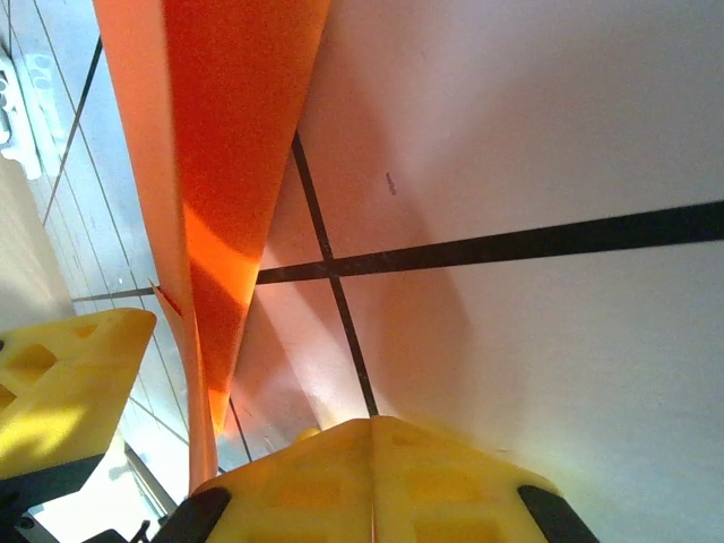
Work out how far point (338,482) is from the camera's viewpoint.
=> About 6.6 cm
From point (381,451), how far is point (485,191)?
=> About 4.5 cm
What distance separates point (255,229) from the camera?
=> About 10.5 cm
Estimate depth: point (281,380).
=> About 13.7 cm
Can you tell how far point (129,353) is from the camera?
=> About 14.1 cm
